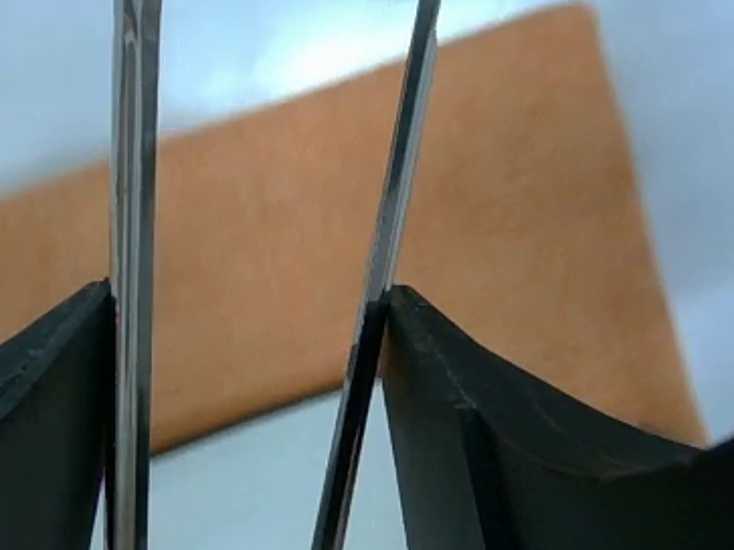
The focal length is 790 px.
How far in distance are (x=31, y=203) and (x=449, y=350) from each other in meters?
0.230

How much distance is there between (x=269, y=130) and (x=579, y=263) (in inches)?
5.73

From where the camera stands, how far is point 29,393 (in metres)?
0.095

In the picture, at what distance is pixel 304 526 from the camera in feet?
1.106

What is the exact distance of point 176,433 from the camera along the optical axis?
1.067 ft

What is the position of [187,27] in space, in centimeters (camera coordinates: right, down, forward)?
(-7.3, -10.1, 31.0)

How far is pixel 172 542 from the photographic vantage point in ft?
1.071

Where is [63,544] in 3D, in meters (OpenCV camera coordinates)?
(-0.043, 0.038, 0.111)

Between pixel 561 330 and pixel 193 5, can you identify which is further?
pixel 561 330

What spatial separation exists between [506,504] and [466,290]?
0.896 feet

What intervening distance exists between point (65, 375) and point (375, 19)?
9.89 inches

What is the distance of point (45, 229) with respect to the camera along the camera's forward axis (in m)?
0.291

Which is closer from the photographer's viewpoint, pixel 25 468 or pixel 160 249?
pixel 25 468

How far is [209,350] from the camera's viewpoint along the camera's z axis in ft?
1.058

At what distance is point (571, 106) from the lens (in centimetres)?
33.1

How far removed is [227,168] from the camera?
11.88 inches

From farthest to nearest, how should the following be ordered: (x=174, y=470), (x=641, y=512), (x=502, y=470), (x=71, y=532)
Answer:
(x=174, y=470), (x=71, y=532), (x=502, y=470), (x=641, y=512)

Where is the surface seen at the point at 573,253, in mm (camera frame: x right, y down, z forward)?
(87, -10, 349)

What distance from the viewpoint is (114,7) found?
0.302m

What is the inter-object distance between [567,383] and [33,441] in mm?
295

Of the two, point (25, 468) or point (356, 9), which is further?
point (356, 9)

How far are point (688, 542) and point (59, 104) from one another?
30.3cm

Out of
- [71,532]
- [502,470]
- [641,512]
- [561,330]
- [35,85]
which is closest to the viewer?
[641,512]
